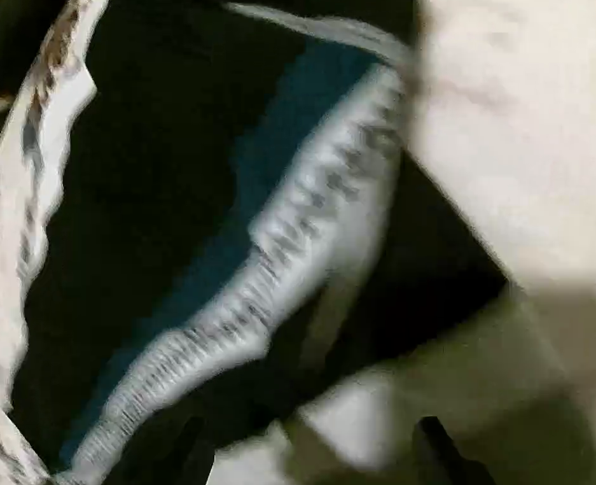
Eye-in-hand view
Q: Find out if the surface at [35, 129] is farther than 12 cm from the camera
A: Yes
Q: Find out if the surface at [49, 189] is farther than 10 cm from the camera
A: Yes
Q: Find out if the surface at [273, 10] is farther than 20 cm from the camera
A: No
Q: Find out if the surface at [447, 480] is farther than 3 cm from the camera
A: Yes
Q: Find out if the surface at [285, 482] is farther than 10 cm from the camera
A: Yes
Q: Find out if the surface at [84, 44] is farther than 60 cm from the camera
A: No
